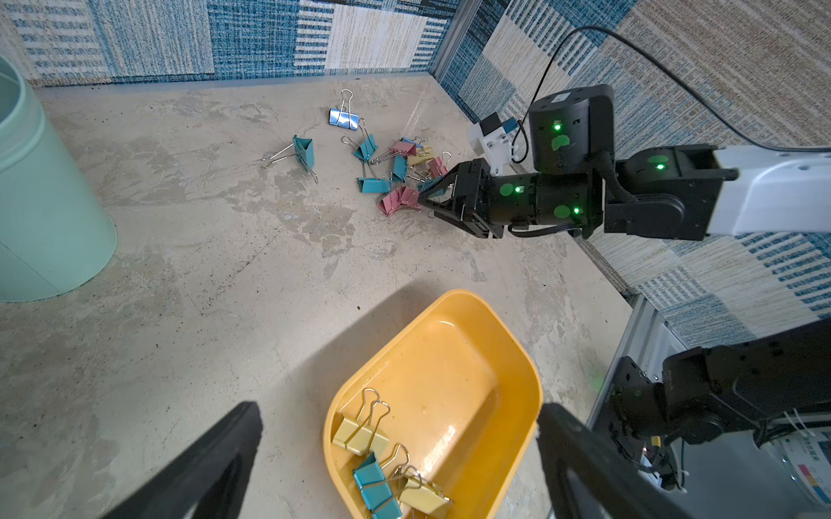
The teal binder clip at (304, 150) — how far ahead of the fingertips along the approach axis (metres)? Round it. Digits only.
0.37
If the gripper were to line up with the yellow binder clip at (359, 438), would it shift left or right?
left
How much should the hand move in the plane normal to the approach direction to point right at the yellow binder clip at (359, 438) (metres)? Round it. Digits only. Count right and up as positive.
-0.04, -0.20
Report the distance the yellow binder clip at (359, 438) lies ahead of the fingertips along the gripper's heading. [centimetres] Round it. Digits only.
12
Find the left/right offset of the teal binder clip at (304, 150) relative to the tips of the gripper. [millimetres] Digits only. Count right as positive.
-139
